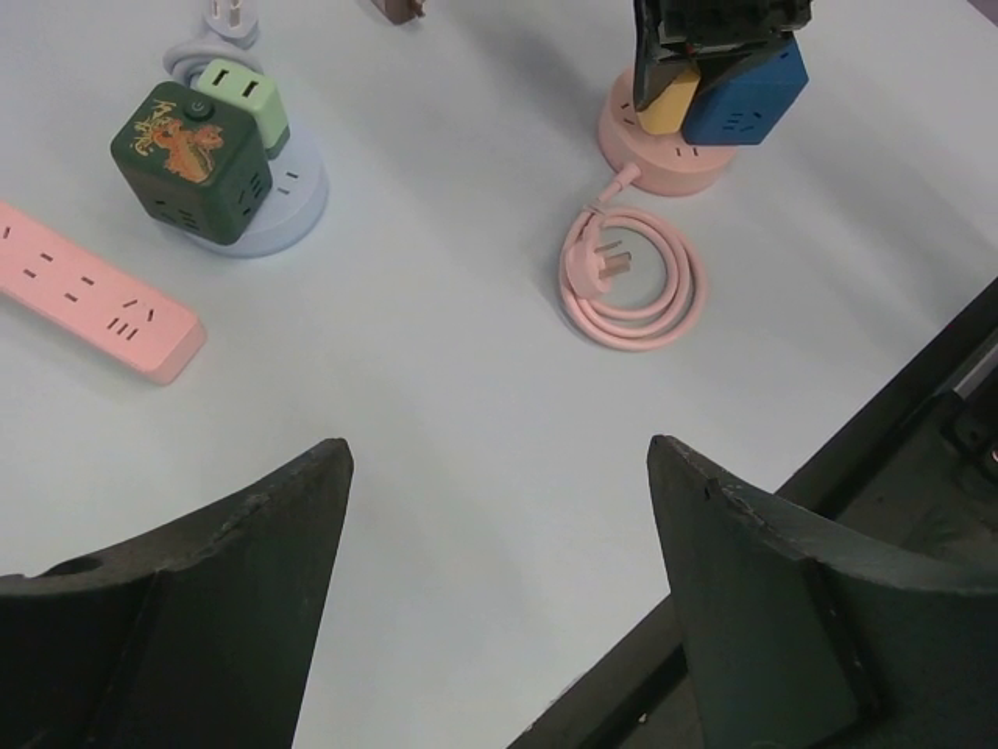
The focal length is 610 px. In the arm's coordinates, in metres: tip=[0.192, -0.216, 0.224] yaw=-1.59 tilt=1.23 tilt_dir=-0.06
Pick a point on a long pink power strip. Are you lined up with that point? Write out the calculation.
Long pink power strip: pixel (127, 319)
Going straight down, the gripper lands at: (456, 536)
Gap right in the image ≈ -0.189 m
Gap up in the image ≈ 0.113 m
Image right, in the arm's axes = (cos(yaw), sin(yaw)) = (cos(-1.59), sin(-1.59)) = (-0.019, -1.000)
Image up, in the arm's axes = (-sin(yaw), cos(yaw)) = (1.000, -0.019)
Move = gap right * image right + gap up * image up = -0.189 * (-0.019, -1.000) + 0.113 * (1.000, -0.019) = (0.117, 0.187) m
Target = tip + move = (0.192, -0.216) + (0.117, 0.187) = (0.309, -0.029) m
Distance to move = sqrt(0.117^2 + 0.187^2) = 0.221 m
Lined up (within 0.02 m)? 0.221 >= 0.02, so no
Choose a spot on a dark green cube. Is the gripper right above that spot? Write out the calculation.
Dark green cube: pixel (189, 152)
Going straight down, the gripper lands at: (456, 536)
Gap right in the image ≈ -0.144 m
Gap up in the image ≈ 0.179 m
Image right, in the arm's axes = (cos(yaw), sin(yaw)) = (cos(-1.59), sin(-1.59)) = (-0.019, -1.000)
Image up, in the arm's axes = (-sin(yaw), cos(yaw)) = (1.000, -0.019)
Move = gap right * image right + gap up * image up = -0.144 * (-0.019, -1.000) + 0.179 * (1.000, -0.019) = (0.182, 0.141) m
Target = tip + move = (0.192, -0.216) + (0.182, 0.141) = (0.374, -0.075) m
Distance to move = sqrt(0.182^2 + 0.141^2) = 0.230 m
Lined up (within 0.02 m)? 0.230 >= 0.02, so no
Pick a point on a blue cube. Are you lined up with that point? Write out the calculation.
Blue cube: pixel (736, 113)
Going straight down, the gripper lands at: (456, 536)
Gap right in the image ≈ 0.177 m
Gap up in the image ≈ 0.268 m
Image right, in the arm's axes = (cos(yaw), sin(yaw)) = (cos(-1.59), sin(-1.59)) = (-0.019, -1.000)
Image up, in the arm's axes = (-sin(yaw), cos(yaw)) = (1.000, -0.019)
Move = gap right * image right + gap up * image up = 0.177 * (-0.019, -1.000) + 0.268 * (1.000, -0.019) = (0.265, -0.182) m
Target = tip + move = (0.192, -0.216) + (0.265, -0.182) = (0.457, -0.398) m
Distance to move = sqrt(0.265^2 + (-0.182)^2) = 0.321 m
Lined up (within 0.02 m)? 0.321 >= 0.02, so no
